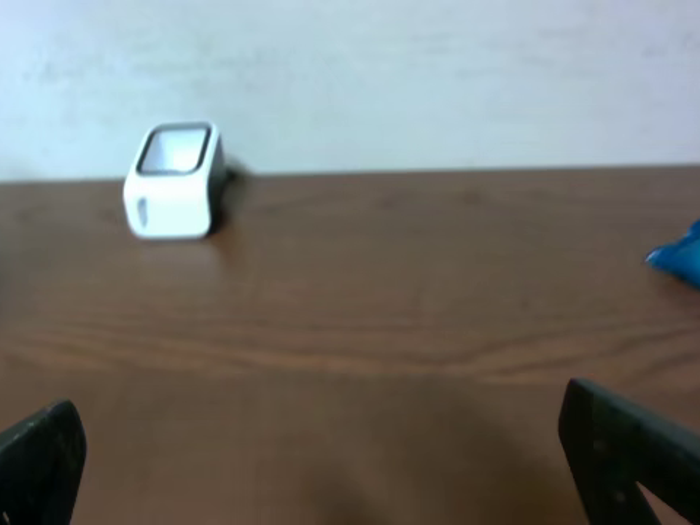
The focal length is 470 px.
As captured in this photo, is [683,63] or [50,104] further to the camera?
[50,104]

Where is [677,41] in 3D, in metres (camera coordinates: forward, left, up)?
(0.514, -0.336, 0.228)

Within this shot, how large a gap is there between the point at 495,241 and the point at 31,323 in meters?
0.417

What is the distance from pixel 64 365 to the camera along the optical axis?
1.084ft

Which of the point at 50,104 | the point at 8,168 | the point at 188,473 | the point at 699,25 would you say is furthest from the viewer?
the point at 8,168

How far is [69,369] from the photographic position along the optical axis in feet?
1.075

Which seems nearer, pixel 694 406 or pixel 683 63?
pixel 694 406

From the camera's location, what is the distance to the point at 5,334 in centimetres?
36.0

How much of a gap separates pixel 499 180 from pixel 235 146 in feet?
1.074

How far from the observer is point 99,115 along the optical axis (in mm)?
585

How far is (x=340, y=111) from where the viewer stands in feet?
1.861

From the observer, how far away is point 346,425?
28.6 cm

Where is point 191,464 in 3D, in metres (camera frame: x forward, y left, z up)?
(0.264, 0.091, -0.116)

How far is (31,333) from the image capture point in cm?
36.1

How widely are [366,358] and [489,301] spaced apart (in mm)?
116

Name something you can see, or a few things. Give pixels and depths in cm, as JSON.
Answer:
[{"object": "white scanner", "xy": [174, 181], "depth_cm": 45.0}]

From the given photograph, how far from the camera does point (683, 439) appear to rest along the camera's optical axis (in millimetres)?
74

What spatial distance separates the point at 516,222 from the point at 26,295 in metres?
0.472
